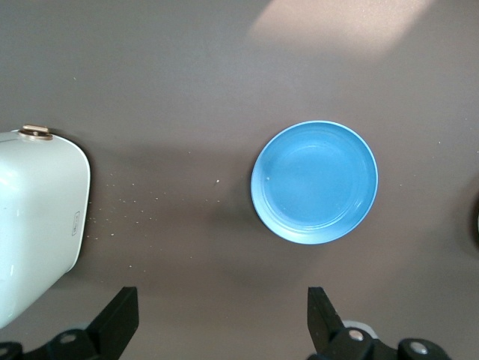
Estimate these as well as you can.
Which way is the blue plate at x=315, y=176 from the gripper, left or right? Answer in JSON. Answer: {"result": "right"}
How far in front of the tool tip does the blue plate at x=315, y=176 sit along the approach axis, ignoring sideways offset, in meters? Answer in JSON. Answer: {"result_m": 0.306}
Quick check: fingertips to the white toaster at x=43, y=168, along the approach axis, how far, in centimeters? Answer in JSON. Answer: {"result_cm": 18.0}
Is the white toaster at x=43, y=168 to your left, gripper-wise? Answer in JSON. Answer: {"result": true}
